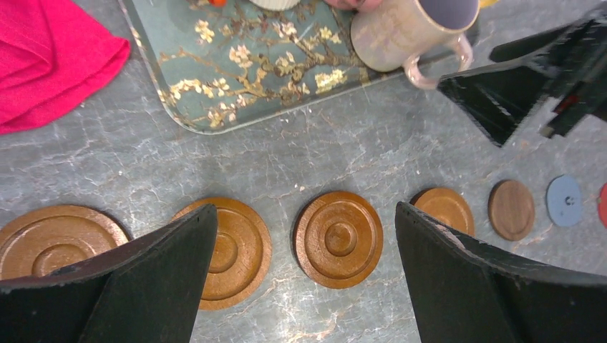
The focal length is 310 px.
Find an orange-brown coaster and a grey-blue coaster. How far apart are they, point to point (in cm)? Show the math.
Orange-brown coaster: at (338, 228), depth ≈ 35.3 cm
Grey-blue coaster: at (563, 194), depth ≈ 50.0 cm
Gap across the image ≈ 38.3 cm
Depth gap = 50.0 - 35.3 = 14.7 cm
Total distance = √(gap across the image² + depth gap²) = √(38.3² + 14.7²) = 41.0 cm
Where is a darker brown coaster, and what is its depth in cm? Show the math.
Position in the image: (239, 267)
Edge pixels: (213, 198), (242, 300)
Span in pixels = √((242 - 213)² + (300 - 198)²) = 106 px
Actual span ≈ 10.6 cm
Depth = focal length · actual span / span in pixels = 310 · 10.6 / 106 = 31.0 cm
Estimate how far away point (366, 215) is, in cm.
36.3
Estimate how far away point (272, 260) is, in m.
0.331
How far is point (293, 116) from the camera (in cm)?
35.5
